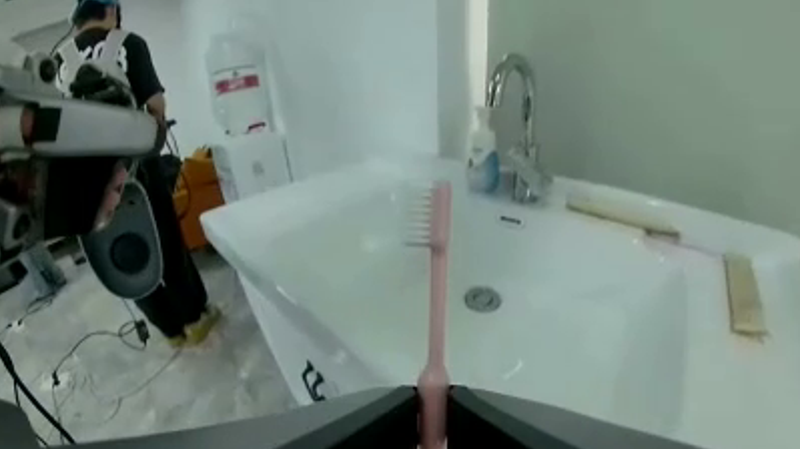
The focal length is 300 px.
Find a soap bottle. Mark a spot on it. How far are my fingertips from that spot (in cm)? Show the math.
Where the fingertips would meet: pixel (421, 385), depth ≈ 10.7 cm
Soap bottle: pixel (484, 161), depth ≈ 56.6 cm
Ahead = object depth − fingertip depth = 56.6 − 10.7 = 45.9 cm
Right of the fingertips ≈ 9.0 cm
Down from the fingertips ≈ -20.9 cm
Total distance = √(ahead² + right² + down²) = √(45.9² + 9.0² + (-20.9)²) = 51.2 cm
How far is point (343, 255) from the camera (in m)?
0.58
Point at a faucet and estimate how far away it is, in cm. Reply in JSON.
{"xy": [524, 157], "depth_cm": 50.0}
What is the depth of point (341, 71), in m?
0.85
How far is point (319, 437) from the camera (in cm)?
6.5
